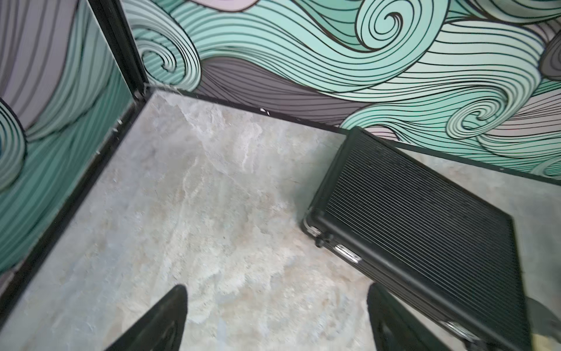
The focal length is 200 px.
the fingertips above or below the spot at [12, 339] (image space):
above
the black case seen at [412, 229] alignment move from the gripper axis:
187 millimetres to the right / 95 millimetres down
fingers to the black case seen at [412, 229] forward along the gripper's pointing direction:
152 millimetres
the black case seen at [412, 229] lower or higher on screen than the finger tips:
higher
